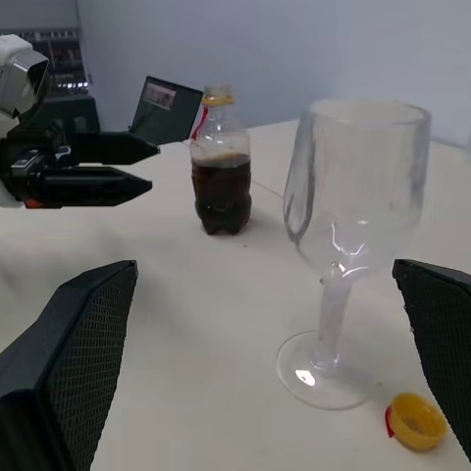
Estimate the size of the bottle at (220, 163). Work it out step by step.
True span ≈ 14.1 cm
Edge pixels: (218, 86), (222, 230)
Span in the image = √((222 - 218)² + (230 - 86)²) = 144 px
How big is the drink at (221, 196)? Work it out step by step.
True span ≈ 7.6 cm
Edge pixels: (221, 155), (221, 229)
Span in the image = 229 - 155 = 74 px
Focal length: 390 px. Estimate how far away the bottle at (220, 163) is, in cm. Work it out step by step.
Depth = focal length · true span / span in the image = 390 · 14.1 / 144 = 38.2 cm
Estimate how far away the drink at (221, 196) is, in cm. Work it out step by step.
Depth = focal length · true span / span in the image = 390 · 7.6 / 74 = 40.1 cm
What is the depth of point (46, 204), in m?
0.278
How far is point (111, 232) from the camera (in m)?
0.418
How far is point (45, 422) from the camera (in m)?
0.056
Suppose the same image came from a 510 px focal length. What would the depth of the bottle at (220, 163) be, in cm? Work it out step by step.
Depth = focal length · true span / span in the image = 510 · 14.1 / 144 = 49.9 cm
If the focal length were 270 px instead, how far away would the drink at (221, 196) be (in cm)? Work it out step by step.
Depth = focal length · true span / span in the image = 270 · 7.6 / 74 = 27.7 cm
